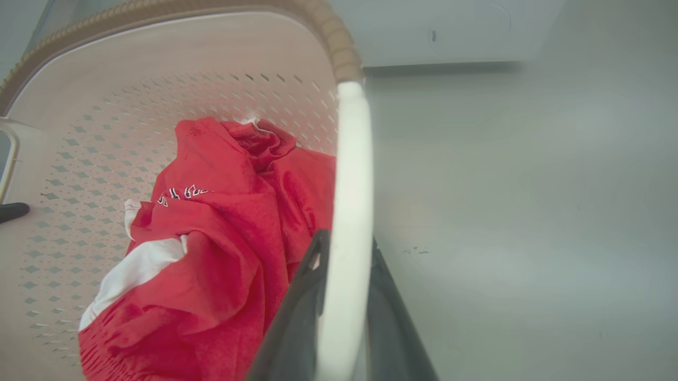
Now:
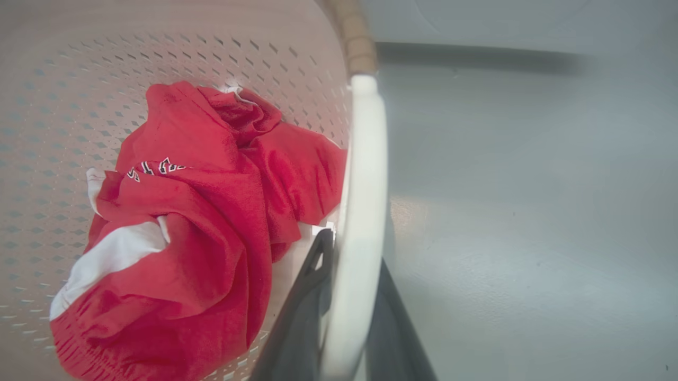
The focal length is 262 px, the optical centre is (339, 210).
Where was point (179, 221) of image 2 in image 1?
moved
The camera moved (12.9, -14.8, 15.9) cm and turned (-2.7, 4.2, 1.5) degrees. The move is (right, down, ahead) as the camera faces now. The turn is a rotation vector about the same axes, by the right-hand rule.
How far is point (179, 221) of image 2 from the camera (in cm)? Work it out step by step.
Match in image 1: it moved, so can't triangulate
Depth ≈ 14.8 cm
